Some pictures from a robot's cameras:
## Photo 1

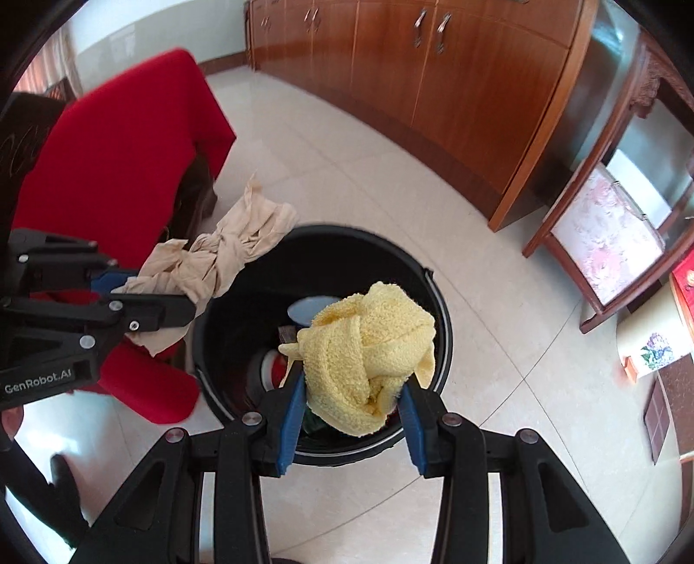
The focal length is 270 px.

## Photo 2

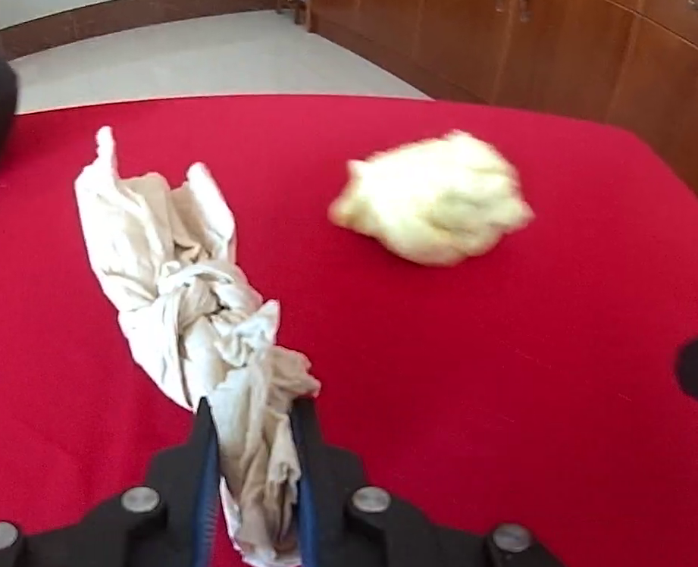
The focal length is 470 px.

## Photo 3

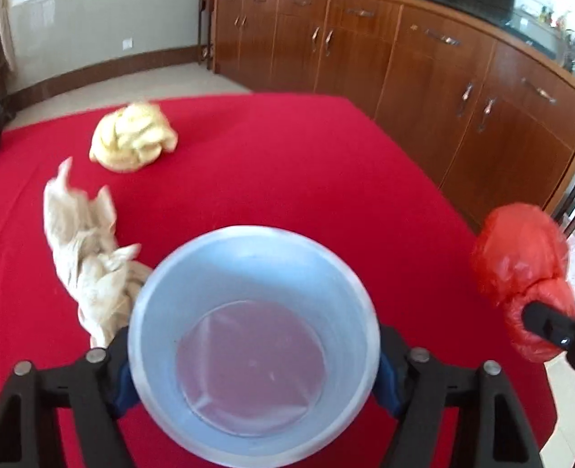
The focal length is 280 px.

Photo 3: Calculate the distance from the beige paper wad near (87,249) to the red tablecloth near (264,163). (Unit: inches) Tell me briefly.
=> ~6.7 inches
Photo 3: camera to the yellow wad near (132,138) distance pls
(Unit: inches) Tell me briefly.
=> Estimated at 7.7 inches.
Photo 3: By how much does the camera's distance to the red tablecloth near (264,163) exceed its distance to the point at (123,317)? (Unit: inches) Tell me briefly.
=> Looks like 5.5 inches.
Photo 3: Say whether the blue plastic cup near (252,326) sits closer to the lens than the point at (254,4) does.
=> yes
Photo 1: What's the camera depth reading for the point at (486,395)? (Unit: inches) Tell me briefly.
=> About 17.5 inches from the camera.
